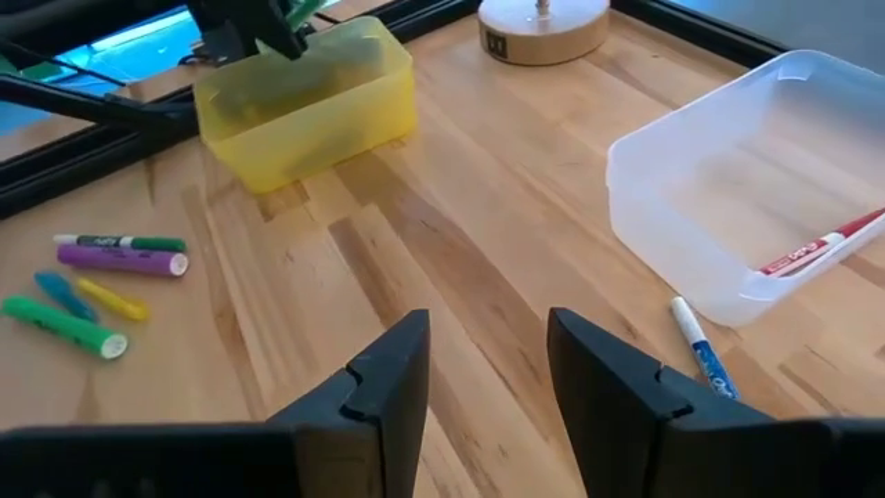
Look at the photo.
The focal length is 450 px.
Input: The gripper should point straight at the blue-tipped white marker near (699, 347). How far must it move in each in-plane direction?
Output: Right: 131 millimeters; down: 88 millimeters
Input: How far forward is the blue-tipped white marker near (699, 347), measured from the fingertips along where the gripper points?
Output: Around 123 millimeters
